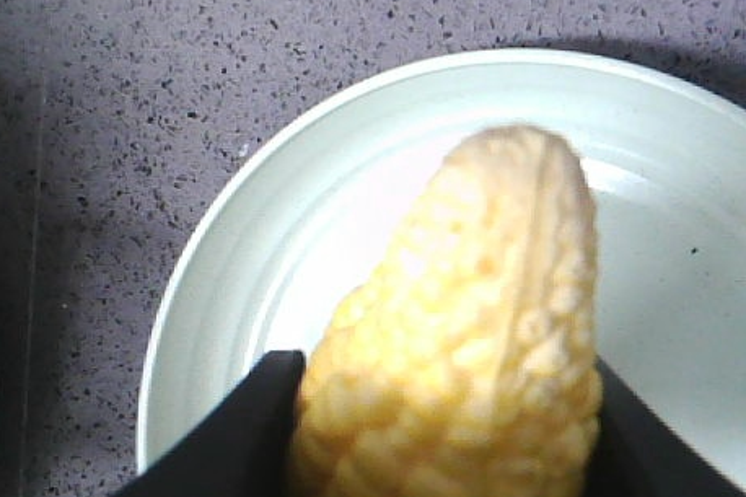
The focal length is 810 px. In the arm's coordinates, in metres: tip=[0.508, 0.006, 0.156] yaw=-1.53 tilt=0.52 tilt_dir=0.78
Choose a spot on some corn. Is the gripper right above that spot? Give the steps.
Corn: at (451, 396)
Where the gripper would land: (435, 413)
Offset right in the picture ≈ 0.011 m
Offset up in the picture ≈ 0.010 m
Picture right, in the arm's axes = (cos(yaw), sin(yaw)) = (cos(-1.53), sin(-1.53)) = (0.041, -0.999)
Picture up, in the arm's axes = (-sin(yaw), cos(yaw)) = (0.999, 0.041)
Move = offset right · picture right + offset up · picture up = 0.011 · (0.041, -0.999) + 0.010 · (0.999, 0.041) = (0.010, -0.011) m
Goal = tip + move = (0.508, 0.006) + (0.010, -0.011) = (0.518, -0.005) m
Distance to move = √(0.010² + (-0.011)²) = 0.015 m
Lined up (within 0.02 m)? 0.015 < 0.02, so yes
